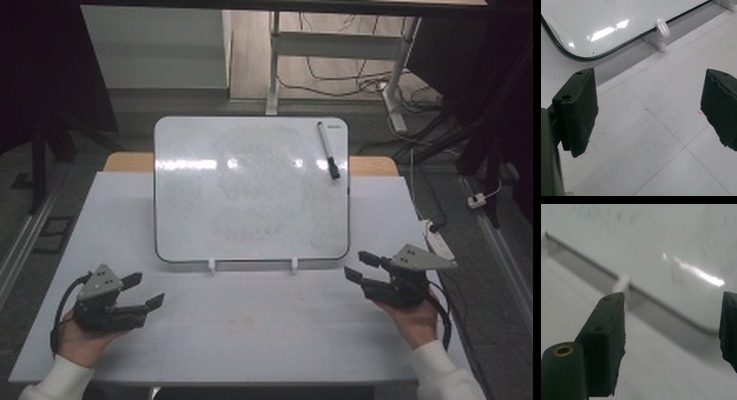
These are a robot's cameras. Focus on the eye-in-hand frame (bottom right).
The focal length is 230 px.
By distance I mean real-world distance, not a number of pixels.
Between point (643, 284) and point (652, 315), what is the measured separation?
0.038 m

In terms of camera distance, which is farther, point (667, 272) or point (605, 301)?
point (667, 272)

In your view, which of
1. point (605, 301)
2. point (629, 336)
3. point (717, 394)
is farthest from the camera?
point (629, 336)

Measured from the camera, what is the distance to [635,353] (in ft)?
0.684

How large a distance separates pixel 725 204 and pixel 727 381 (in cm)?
14.6

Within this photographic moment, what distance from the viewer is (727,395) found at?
0.570ft

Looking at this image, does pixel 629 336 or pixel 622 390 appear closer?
pixel 622 390

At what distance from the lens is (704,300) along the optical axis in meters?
0.183

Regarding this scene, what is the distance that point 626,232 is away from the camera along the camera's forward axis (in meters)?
0.243

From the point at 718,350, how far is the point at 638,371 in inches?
2.84

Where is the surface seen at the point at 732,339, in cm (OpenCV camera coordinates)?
(3.7, 1.5, 8.9)

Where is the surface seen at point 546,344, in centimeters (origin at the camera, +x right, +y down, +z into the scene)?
(-8.7, 4.0, 22.5)

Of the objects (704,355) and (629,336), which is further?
(629,336)

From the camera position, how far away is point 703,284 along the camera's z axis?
186mm

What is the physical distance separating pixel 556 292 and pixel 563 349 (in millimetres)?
222

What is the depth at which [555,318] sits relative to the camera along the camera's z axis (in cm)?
24.8

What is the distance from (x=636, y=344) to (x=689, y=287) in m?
0.072

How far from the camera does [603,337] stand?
0.239 ft

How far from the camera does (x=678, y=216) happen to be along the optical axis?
213 mm

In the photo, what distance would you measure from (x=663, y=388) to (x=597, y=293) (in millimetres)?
135

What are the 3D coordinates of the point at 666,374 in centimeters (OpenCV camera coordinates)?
(2.3, 6.0, 19.1)

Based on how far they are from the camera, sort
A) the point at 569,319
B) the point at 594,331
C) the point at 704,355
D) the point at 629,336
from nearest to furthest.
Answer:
the point at 594,331 < the point at 704,355 < the point at 629,336 < the point at 569,319

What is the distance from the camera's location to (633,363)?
202mm
